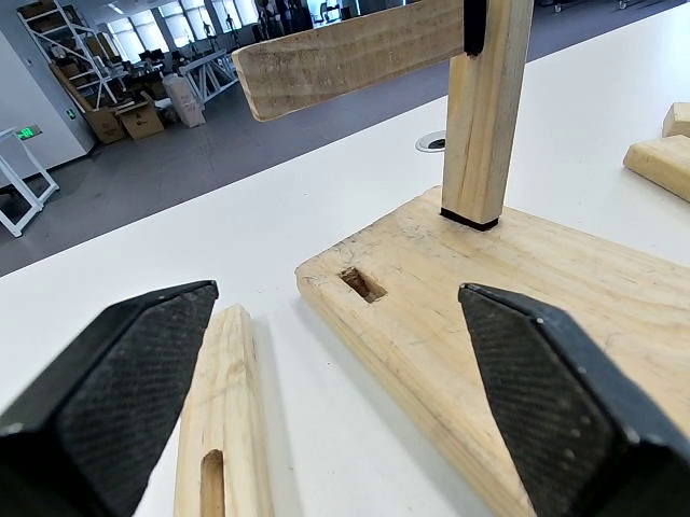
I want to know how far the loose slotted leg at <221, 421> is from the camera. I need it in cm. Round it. 16 centimeters.
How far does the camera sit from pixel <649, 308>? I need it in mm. 143 millimeters.
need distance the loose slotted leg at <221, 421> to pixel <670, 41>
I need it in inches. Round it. 29 inches.
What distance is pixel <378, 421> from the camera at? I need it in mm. 162 millimeters.
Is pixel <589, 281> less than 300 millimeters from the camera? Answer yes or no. Yes.
